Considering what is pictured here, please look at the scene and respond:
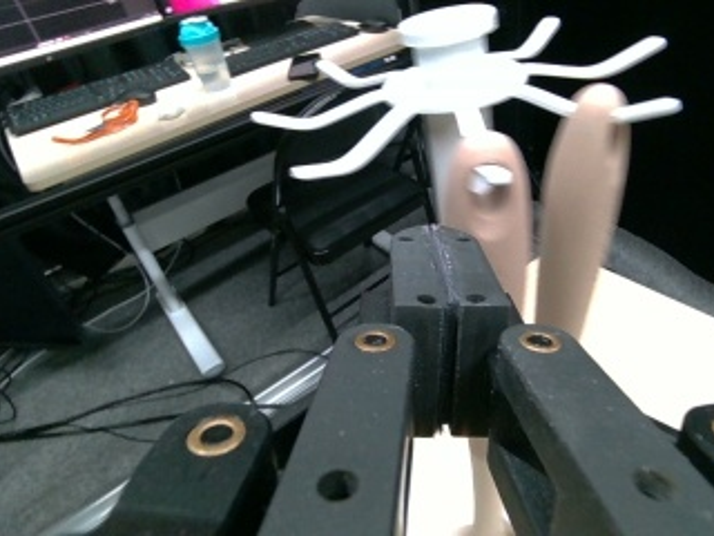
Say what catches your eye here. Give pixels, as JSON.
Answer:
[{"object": "white rack", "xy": [460, 83]}]

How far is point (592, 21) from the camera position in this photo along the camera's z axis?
1222mm

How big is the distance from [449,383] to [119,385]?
1.68m

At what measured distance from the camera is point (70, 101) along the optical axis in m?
1.30

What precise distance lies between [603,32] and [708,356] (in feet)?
3.40

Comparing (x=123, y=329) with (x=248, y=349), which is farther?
(x=123, y=329)

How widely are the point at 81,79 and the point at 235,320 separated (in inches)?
33.04

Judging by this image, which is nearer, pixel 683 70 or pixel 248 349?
pixel 683 70

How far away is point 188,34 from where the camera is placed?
1.17m

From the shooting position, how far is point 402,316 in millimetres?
85

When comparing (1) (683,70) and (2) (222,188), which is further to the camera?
(2) (222,188)

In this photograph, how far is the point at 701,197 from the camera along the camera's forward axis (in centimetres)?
124.3

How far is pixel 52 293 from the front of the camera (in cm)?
146.4

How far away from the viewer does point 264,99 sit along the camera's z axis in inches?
46.16

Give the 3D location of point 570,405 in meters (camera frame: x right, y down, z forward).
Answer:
(0.027, 0.018, 0.060)

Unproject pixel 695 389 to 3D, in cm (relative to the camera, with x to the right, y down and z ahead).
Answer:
(36.3, 13.1, 48.8)

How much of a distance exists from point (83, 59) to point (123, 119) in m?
0.41

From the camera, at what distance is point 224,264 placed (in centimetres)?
196.8
